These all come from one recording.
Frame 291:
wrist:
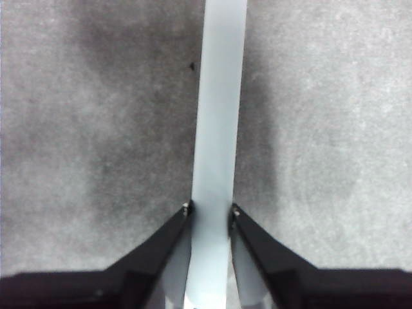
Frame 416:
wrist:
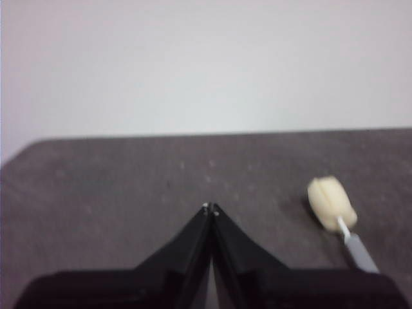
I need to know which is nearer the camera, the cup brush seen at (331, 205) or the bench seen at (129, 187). the cup brush
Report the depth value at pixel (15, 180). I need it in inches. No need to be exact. 22 inches
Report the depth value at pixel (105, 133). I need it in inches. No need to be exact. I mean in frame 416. 30 inches
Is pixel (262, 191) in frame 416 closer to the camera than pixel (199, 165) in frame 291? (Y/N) N
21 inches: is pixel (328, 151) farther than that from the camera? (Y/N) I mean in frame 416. Y
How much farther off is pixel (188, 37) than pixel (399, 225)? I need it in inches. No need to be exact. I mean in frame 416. 10 inches
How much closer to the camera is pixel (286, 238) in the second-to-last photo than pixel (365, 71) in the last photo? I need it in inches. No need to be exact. 25 inches
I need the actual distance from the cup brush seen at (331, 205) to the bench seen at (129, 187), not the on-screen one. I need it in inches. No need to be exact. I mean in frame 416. 13 inches
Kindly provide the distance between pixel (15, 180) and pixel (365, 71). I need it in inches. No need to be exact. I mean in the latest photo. 34 inches
